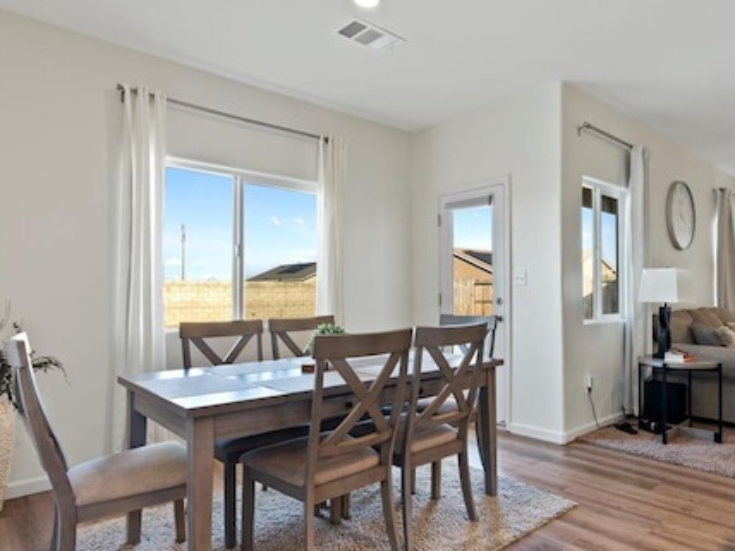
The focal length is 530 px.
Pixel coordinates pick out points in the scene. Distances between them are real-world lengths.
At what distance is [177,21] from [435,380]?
99.8 inches

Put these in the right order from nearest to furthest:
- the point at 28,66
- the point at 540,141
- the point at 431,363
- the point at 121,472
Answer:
the point at 121,472, the point at 431,363, the point at 28,66, the point at 540,141

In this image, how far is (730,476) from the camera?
116 inches

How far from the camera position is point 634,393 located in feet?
14.5

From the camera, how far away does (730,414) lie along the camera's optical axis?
3.97 metres

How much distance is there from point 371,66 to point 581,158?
5.85 feet

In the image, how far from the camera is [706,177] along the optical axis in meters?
6.00

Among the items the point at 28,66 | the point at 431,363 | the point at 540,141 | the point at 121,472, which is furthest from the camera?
the point at 540,141

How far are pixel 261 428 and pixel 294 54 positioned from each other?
2586 mm

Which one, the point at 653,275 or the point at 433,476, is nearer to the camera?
the point at 433,476

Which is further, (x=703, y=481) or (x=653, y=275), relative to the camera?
(x=653, y=275)

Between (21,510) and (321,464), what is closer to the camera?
(321,464)

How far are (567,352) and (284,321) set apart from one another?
6.91 ft

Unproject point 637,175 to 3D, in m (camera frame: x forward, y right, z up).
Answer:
(4.54, 2.46, 0.90)

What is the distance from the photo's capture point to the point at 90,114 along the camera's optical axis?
135 inches

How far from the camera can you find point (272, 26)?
128 inches

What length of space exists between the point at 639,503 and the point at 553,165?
94.8 inches

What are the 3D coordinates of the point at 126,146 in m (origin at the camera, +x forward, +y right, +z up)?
(3.47, -1.46, 0.79)

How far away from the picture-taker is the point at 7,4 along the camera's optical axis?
3148mm

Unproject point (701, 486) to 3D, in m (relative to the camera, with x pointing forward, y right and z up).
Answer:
(2.83, 1.95, -1.23)

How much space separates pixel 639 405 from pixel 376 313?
8.16 ft

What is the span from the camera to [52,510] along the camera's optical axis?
9.53ft

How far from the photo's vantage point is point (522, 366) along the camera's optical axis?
4.08m
